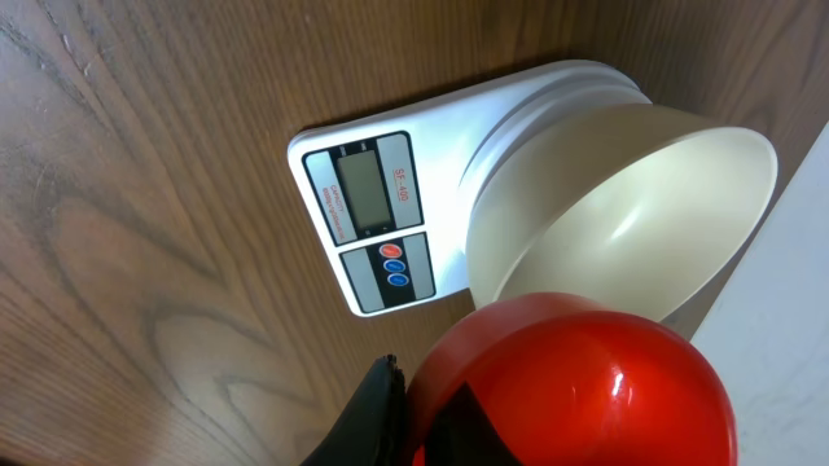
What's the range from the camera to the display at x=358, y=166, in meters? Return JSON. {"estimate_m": 0.218}
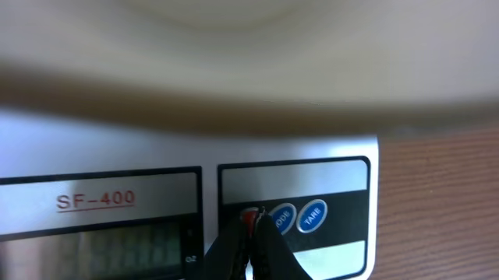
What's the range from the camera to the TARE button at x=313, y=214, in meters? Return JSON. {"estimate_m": 0.105}
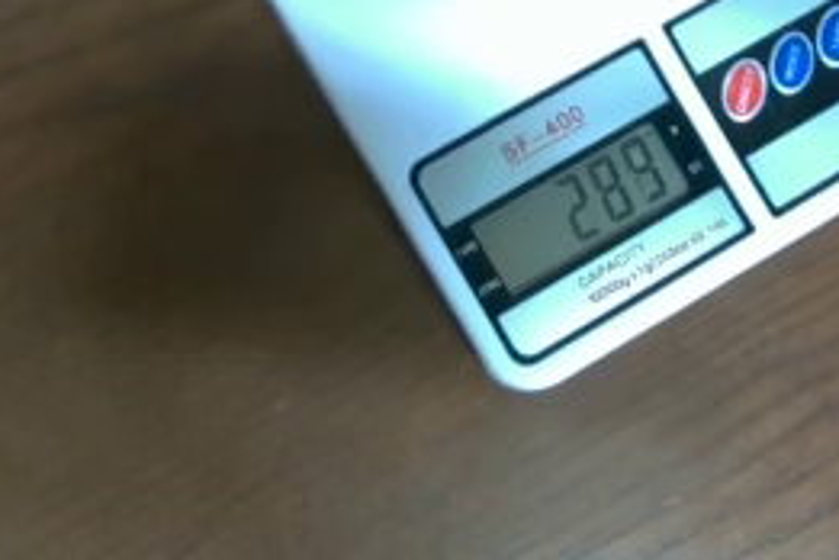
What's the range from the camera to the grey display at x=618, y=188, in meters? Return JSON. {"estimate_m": 0.254}
